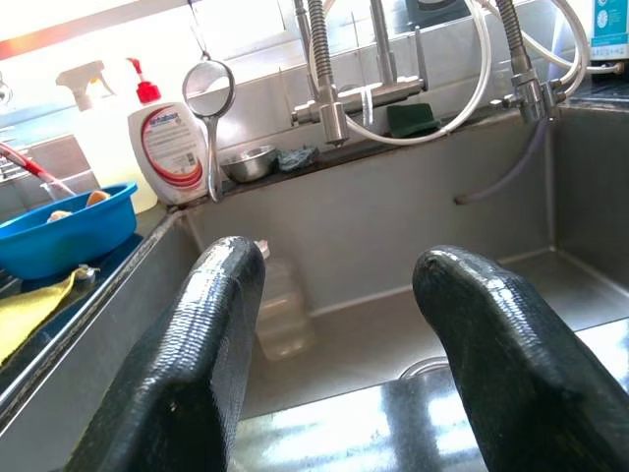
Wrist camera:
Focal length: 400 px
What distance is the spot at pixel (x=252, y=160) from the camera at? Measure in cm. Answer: around 53.1 cm
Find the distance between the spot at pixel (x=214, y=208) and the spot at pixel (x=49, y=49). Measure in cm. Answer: around 36.0 cm
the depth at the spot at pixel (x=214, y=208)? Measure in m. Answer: around 0.551 m
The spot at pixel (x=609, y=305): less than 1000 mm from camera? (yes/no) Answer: yes
